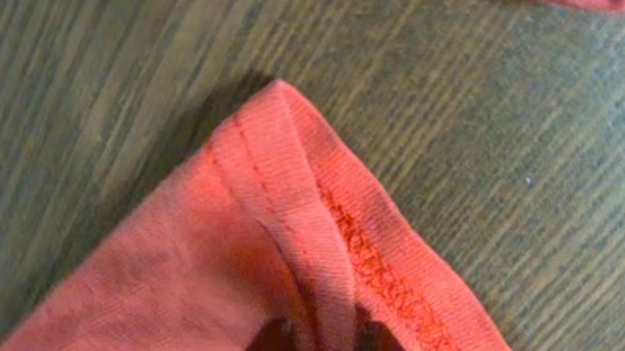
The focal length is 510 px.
Please compare the surface at (393, 343) and the surface at (32, 129) and say which is nearer to the camera.
the surface at (393, 343)
In this picture, how far from the camera is the surface at (412, 166), in centimeters? A rough figure will do.
9 cm
Give me the depth of the surface at (564, 243). (Unit: centimeters) A rough figure will do.
9 cm
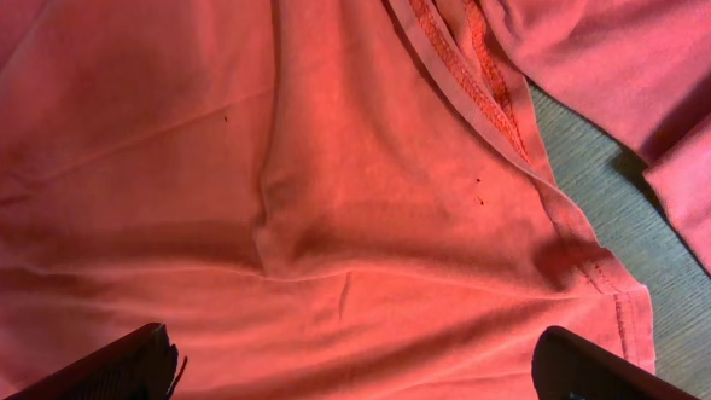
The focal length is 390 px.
Please compare the surface at (350, 28) and the surface at (140, 337) and say which is nearer to the camera.
the surface at (140, 337)
In this picture, how far from the camera is the surface at (341, 59), in centimeters? A rough figure will do.
20 cm
Give me the depth of the surface at (62, 86). (Unit: centimeters) A rough figure will do.
25 cm
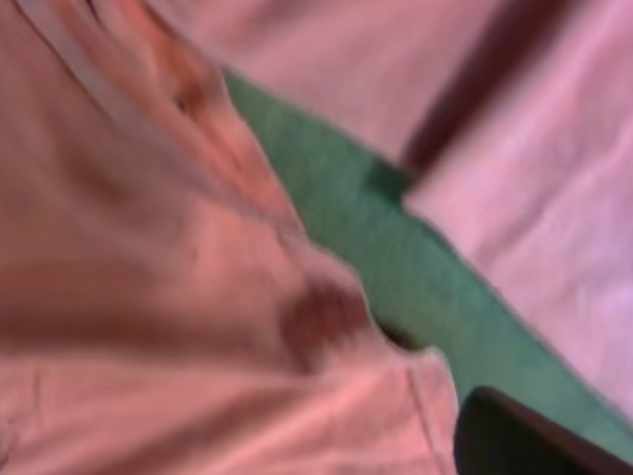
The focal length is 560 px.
Please compare the surface at (541, 436) and the surface at (537, 165) and say which is nearer to the camera.
the surface at (541, 436)
In this picture, how far from the camera is the surface at (563, 0), in centimeters? A rough figure will do.
15 cm
Give me the depth of the surface at (259, 444). (Unit: centimeters) A rough figure will do.
23 cm
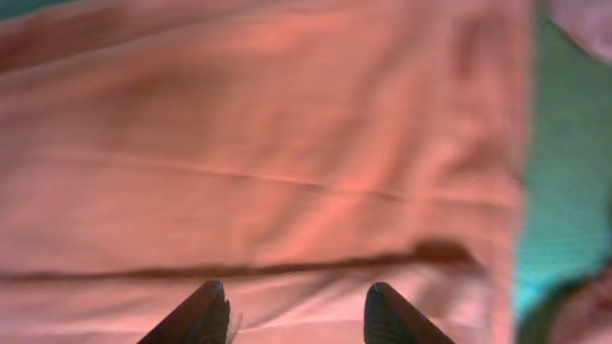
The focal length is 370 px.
Please compare the surface at (532, 10) and the surface at (58, 25) and say which is nearer to the camera.
the surface at (532, 10)
In this picture, how far from the camera is the surface at (284, 81), in centimeters? A rough figure will do.
24 cm
Give me the depth of the surface at (529, 322). (Unit: centimeters) A rough figure will do.
22 cm
